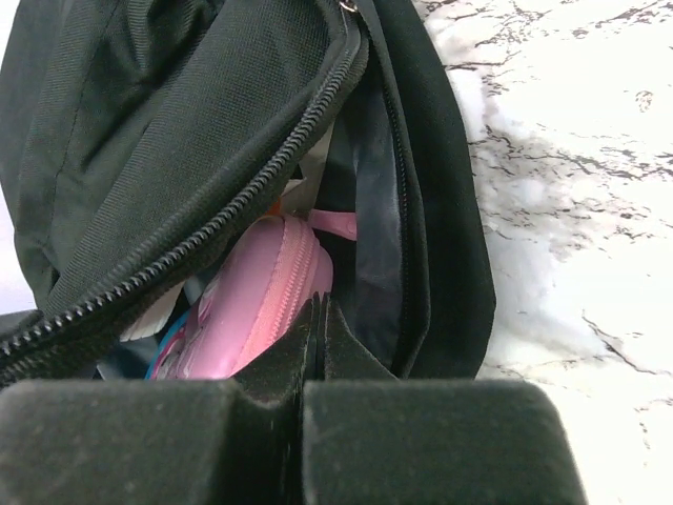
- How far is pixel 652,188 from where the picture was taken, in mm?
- 137 mm
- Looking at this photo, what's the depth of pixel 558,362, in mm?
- 166 mm
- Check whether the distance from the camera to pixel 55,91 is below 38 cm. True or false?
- True
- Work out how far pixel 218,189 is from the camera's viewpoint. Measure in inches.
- 5 in
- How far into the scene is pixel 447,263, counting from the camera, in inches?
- 7 in
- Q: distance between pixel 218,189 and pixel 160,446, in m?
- 0.11 m
